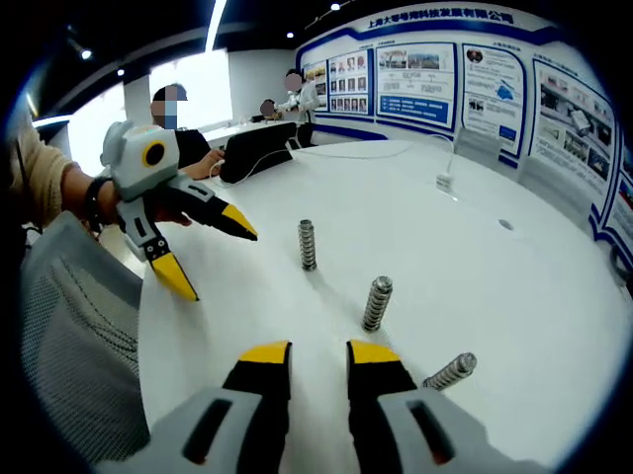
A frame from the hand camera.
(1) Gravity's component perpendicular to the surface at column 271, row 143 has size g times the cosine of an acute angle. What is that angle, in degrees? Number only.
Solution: 65
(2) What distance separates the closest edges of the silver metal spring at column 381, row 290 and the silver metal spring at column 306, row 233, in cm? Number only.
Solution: 8.2
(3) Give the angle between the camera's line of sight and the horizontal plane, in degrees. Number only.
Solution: 36
